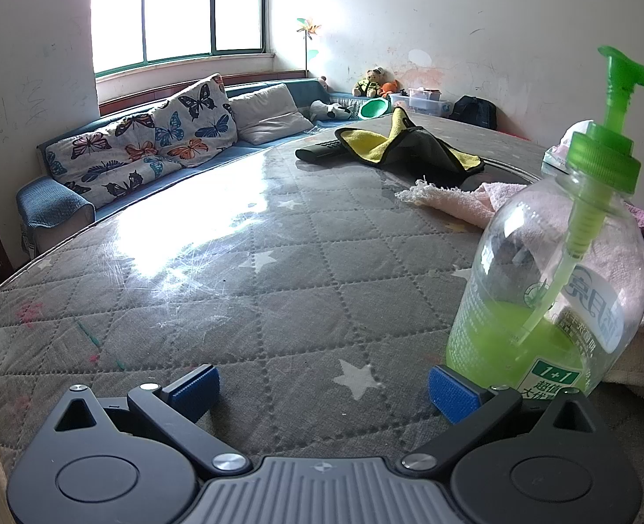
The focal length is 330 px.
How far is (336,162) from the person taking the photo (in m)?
0.461

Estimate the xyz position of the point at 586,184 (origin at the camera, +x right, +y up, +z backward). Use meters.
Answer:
(0.092, 0.030, -0.084)

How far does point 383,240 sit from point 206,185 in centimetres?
24.3

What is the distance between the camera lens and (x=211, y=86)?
1.718 meters

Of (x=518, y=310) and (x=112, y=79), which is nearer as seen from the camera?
(x=518, y=310)

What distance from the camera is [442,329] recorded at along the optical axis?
0.185 metres

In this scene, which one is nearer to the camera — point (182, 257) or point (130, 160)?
point (182, 257)

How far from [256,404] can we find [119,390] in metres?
0.080

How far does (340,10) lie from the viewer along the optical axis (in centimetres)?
227.9

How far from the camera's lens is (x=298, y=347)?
175 mm

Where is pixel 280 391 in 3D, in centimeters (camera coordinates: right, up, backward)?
(-2.1, -6.3, -15.0)

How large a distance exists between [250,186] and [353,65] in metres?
2.778

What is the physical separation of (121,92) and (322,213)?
98.46 inches

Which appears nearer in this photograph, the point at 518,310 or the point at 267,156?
the point at 518,310

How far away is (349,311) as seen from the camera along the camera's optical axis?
0.652 ft

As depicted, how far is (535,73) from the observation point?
172.8 cm

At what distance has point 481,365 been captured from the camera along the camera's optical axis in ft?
0.400
